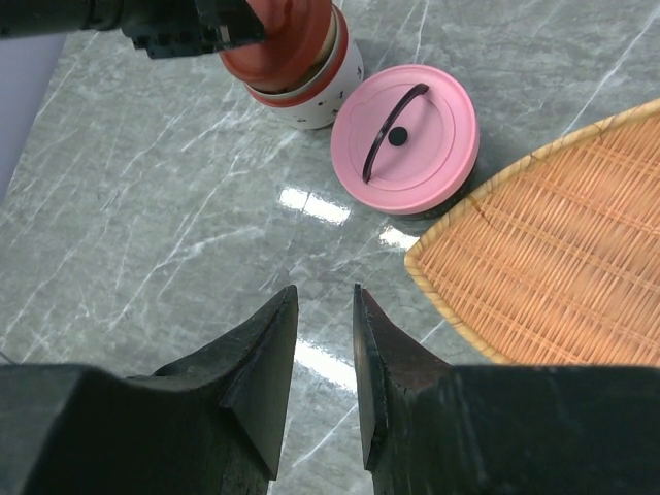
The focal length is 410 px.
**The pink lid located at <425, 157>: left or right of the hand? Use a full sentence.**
Aligning the TCP with the pink lid located at <425, 157> requires a shift to the right.

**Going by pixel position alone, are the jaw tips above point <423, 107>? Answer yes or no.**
No.

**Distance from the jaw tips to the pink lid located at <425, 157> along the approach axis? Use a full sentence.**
The gripper's remaining advance to be level with the pink lid located at <425, 157> is 179 mm.

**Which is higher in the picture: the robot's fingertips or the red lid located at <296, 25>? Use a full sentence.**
The red lid located at <296, 25> is higher in the picture.

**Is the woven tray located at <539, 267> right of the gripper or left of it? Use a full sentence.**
To line up with the woven tray, the gripper must shift right.

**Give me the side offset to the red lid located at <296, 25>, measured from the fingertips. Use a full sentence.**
To be in line with the red lid located at <296, 25>, the fingertips should slide 30 mm to the left.

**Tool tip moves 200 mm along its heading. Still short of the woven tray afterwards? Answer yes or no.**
No

